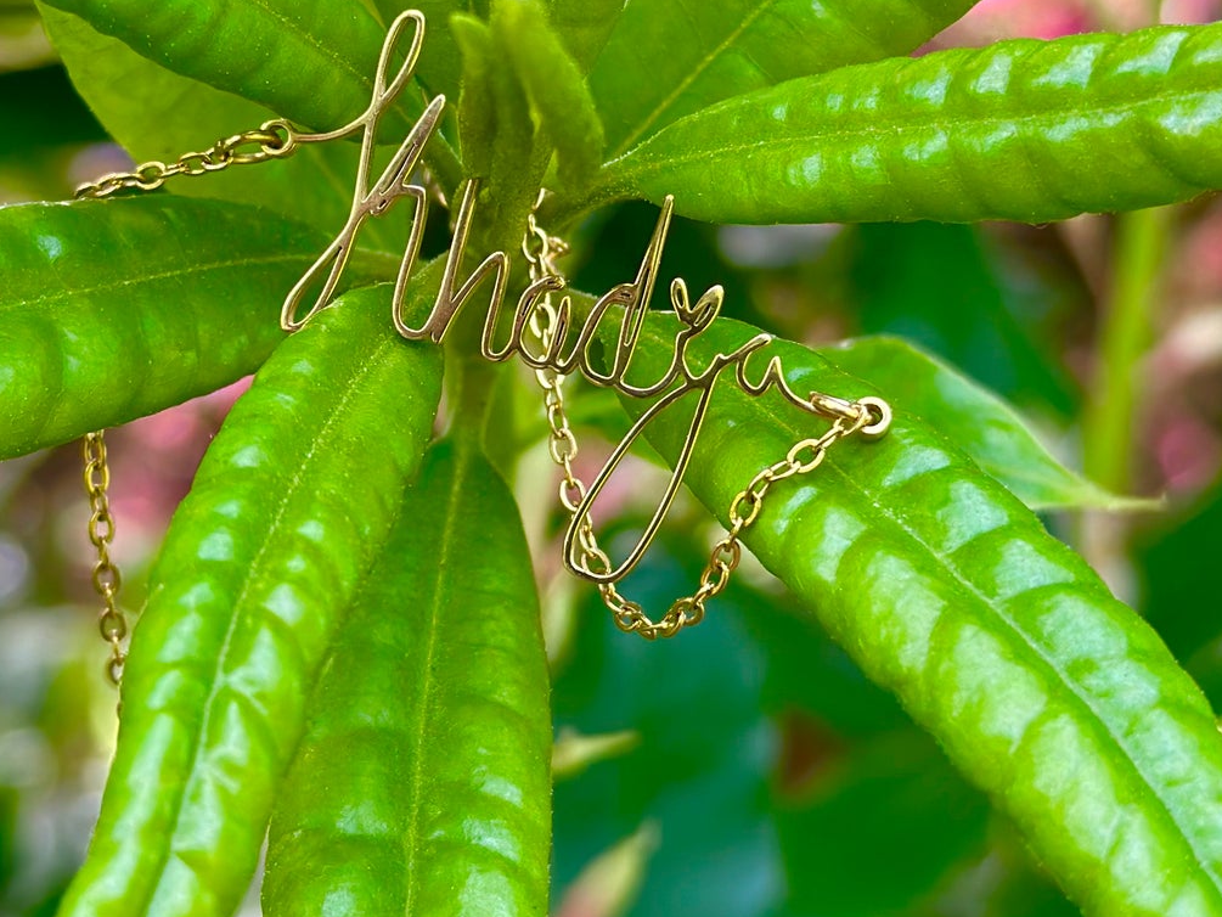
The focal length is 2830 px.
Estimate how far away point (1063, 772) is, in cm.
15.8
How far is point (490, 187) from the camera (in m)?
0.186
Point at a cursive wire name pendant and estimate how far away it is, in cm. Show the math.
Position in the image: (512, 343)
Endpoints: (105, 174), (807, 470)
Size in pixels = sqrt((807 - 105)^2 + (470 - 174)^2) = 762 px
True size ≈ 5.0 cm
Depth = focal length * true size / size in pixels = 2830 * 5.0 / 762 = 18.6 cm
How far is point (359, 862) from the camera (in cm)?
16.8
